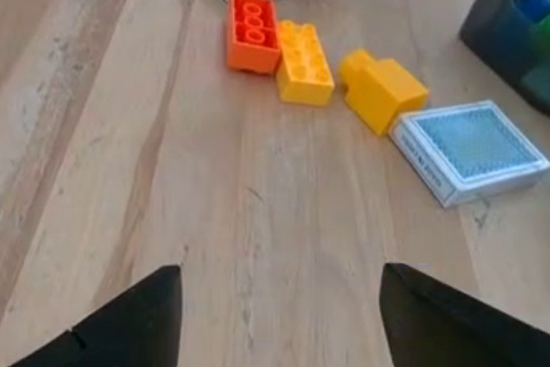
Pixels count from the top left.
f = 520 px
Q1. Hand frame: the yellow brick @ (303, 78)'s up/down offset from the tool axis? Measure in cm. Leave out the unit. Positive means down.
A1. -1.0

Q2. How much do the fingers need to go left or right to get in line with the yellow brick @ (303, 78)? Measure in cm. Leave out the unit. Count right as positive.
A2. +3.6

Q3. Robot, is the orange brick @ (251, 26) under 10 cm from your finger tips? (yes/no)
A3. no

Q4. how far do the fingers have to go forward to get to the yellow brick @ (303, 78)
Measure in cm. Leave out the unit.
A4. 24.4

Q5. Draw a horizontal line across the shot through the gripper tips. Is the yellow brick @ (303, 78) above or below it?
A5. above

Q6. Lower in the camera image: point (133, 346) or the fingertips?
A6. point (133, 346)

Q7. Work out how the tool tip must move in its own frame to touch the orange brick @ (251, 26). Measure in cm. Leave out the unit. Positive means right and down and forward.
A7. [+0.3, -4.1, +27.3]

